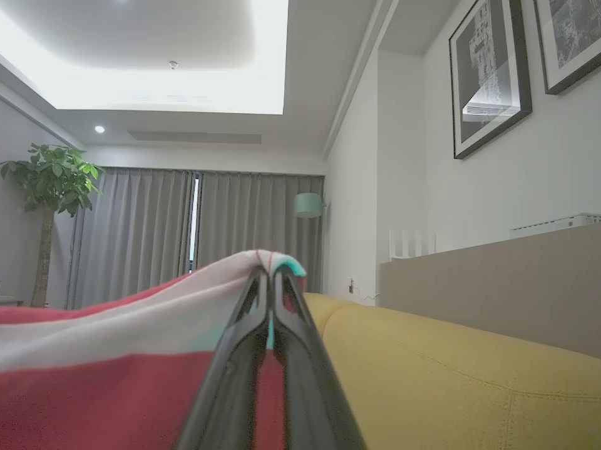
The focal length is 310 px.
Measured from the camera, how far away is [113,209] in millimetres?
3542

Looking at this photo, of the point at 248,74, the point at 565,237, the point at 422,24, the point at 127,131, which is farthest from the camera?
the point at 127,131

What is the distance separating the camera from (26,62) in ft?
7.731

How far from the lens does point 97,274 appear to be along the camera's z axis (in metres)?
3.358

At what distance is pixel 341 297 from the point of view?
247.6 centimetres

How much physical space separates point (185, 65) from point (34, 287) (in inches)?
98.19

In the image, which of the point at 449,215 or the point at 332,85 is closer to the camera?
the point at 449,215

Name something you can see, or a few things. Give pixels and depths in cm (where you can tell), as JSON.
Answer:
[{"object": "potted plant", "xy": [51, 181], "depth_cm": 264.9}, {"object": "garment", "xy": [54, 363]}]

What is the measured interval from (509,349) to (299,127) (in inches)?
120.05

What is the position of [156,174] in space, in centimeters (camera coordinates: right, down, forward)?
(-177.5, -62.5, 368.8)

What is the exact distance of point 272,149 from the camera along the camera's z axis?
3766 millimetres

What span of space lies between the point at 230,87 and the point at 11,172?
6.943 feet

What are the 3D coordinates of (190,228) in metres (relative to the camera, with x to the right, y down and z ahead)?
(-1.322, 0.038, 3.584)

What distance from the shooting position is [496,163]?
126.6 centimetres

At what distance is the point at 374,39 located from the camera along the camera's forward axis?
6.586ft

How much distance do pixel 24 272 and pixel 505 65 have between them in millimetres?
3858

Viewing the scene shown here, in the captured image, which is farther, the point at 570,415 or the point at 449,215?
the point at 449,215

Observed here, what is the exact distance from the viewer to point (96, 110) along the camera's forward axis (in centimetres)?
299.0
